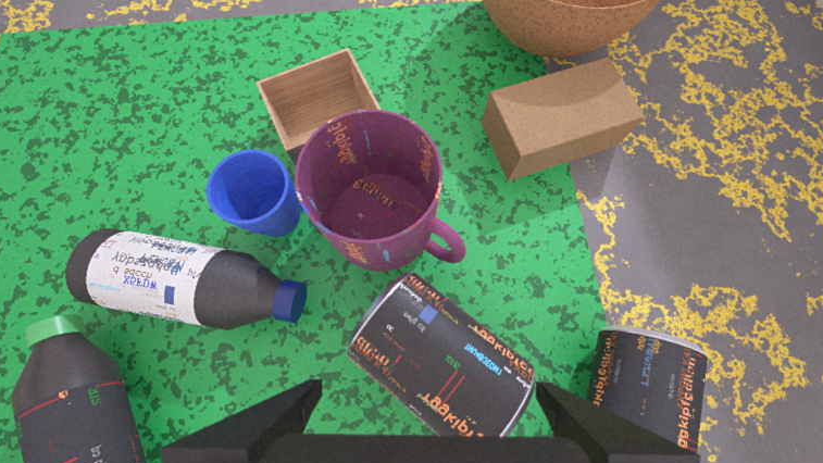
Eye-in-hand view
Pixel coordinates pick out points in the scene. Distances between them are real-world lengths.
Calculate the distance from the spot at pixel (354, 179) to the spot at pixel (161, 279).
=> 15.9 centimeters
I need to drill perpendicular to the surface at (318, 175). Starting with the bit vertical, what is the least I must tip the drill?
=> 89°
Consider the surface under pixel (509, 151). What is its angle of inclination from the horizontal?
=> 90°
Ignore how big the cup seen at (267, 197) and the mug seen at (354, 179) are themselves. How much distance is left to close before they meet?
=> 1.5 centimeters
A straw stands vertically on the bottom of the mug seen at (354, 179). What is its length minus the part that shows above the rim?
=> 8.7 centimeters
